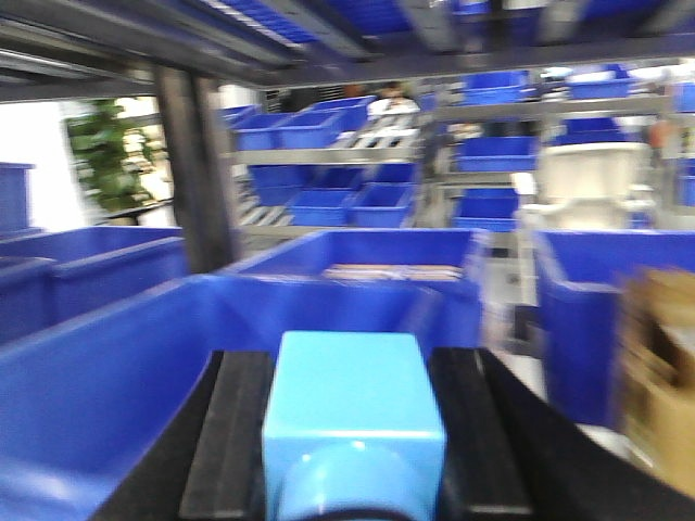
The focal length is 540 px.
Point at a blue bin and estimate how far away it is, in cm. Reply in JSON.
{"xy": [109, 369], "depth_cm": 53.6}
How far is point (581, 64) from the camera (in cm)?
89.3
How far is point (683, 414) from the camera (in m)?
0.284
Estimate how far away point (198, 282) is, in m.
0.680
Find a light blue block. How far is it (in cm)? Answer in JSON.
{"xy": [353, 402], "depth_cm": 9.3}
